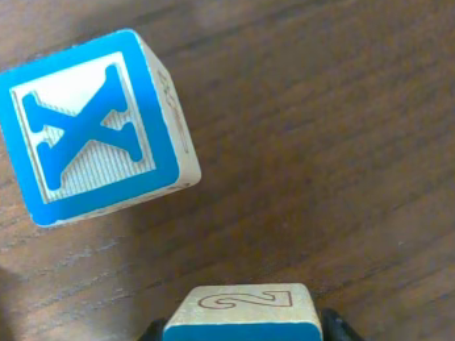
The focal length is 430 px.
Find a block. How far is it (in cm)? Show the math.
Pixel: (87, 102)
Edge pixels: (68, 49), (120, 208)
Span in the image = sqrt((120 - 68)^2 + (208 - 49)^2) = 167 px
Actual span ≈ 3.1 cm
Distance = focal length * actual span / span in the image = 430 * 3.1 / 167 = 8.0 cm
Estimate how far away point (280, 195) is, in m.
0.11
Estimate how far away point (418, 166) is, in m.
0.11
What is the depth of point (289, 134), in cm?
10.8
